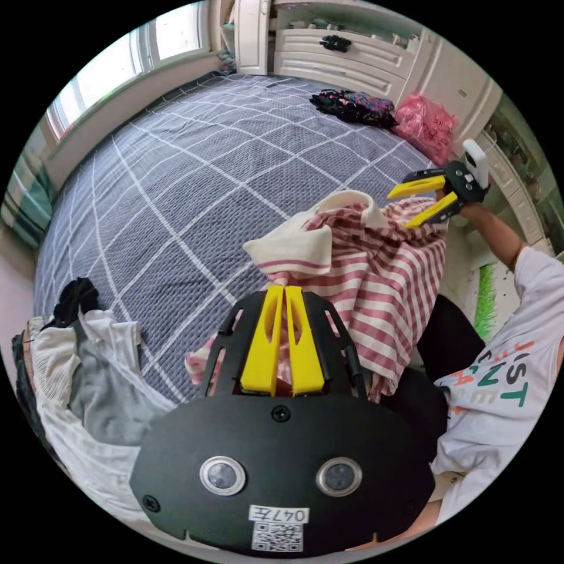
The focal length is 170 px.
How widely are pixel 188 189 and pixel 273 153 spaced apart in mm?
244

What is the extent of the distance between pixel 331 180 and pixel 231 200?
0.800 feet

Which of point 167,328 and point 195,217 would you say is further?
point 195,217

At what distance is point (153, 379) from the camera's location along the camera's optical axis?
206mm

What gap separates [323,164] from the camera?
0.361 metres

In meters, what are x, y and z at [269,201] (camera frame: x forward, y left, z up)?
(0.317, 0.028, 0.177)

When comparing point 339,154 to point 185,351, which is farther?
point 339,154

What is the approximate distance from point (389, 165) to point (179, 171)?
0.644m

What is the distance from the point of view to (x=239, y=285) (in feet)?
0.866

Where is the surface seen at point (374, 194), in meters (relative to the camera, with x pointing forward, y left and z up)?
(0.343, -0.230, 0.233)

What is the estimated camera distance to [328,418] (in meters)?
0.044

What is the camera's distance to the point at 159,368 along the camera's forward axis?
0.705 ft

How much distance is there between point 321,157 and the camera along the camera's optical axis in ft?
1.211

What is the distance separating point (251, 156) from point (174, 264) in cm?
33.7

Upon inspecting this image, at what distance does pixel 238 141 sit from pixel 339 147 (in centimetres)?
31.1

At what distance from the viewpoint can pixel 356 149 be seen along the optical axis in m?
0.400

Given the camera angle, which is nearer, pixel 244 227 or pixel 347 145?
pixel 244 227

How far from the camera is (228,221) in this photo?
300 millimetres

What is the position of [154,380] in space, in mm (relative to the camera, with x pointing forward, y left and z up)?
(206, 226, -165)

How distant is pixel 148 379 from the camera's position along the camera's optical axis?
20.5 cm

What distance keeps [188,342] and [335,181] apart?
1.515 ft

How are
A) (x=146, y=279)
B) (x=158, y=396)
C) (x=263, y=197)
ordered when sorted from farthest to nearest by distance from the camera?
1. (x=263, y=197)
2. (x=146, y=279)
3. (x=158, y=396)

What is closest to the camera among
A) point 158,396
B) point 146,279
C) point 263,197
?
point 158,396
